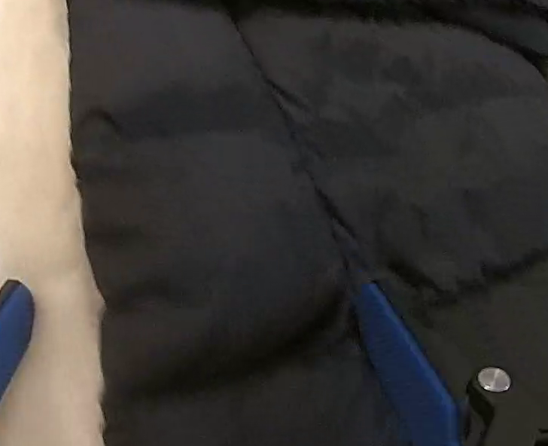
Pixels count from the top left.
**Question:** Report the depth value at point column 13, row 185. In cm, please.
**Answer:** roughly 12.4 cm

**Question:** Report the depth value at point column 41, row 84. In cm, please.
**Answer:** roughly 14.5 cm

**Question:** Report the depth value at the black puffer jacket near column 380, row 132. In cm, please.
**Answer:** roughly 15.8 cm

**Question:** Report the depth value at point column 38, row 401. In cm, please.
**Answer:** roughly 9.5 cm

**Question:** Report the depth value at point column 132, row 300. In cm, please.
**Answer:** roughly 10.5 cm

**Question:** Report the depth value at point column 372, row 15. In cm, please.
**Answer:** roughly 19.4 cm

